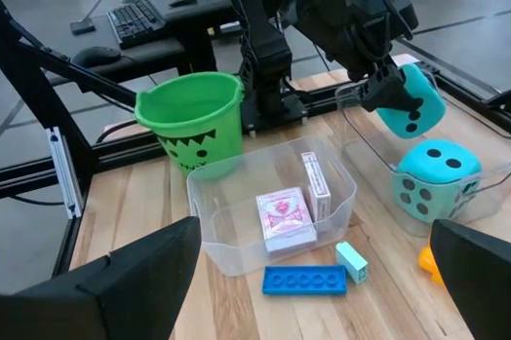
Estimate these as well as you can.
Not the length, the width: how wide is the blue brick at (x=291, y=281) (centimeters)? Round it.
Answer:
Something like 3 cm.
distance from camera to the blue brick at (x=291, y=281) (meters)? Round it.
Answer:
Roughly 0.38 m from the viewpoint.
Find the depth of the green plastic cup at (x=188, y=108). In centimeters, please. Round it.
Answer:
It's about 57 cm away.
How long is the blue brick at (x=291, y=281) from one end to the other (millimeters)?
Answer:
97 mm.
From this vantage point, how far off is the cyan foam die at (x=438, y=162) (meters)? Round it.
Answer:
Roughly 0.39 m from the viewpoint.
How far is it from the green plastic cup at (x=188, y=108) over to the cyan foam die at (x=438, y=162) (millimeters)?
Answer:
Close to 417 mm.
